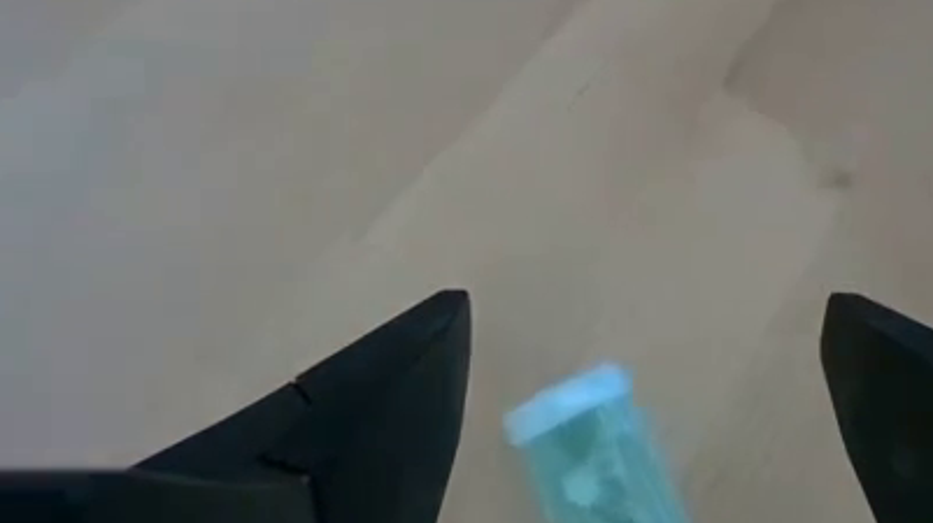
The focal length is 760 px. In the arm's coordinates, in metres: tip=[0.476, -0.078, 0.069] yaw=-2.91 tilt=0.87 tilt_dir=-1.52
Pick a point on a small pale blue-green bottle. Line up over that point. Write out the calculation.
Small pale blue-green bottle: pixel (580, 433)
Spot straight below the gripper: (564, 429)
Offset right in the picture ≈ 0.004 m
Offset up in the picture ≈ -0.001 m
Picture right, in the arm's axes = (cos(yaw), sin(yaw)) = (cos(-2.91), sin(-2.91)) = (-0.973, -0.230)
Picture up, in the arm's axes = (-sin(yaw), cos(yaw)) = (0.230, -0.973)
Move = offset right × picture right + offset up × picture up = 0.004 × (-0.973, -0.230) + (-0.001) × (0.230, -0.973) = (-0.004, 0.000) m
Goal = tip + move = (0.476, -0.078) + (-0.004, 0.000) = (0.472, -0.078) m
Length of the move = √((-0.004)² + 0.000²) = 0.004 m
Already lined up (within 0.02 m)? 0.004 < 0.02, so yes
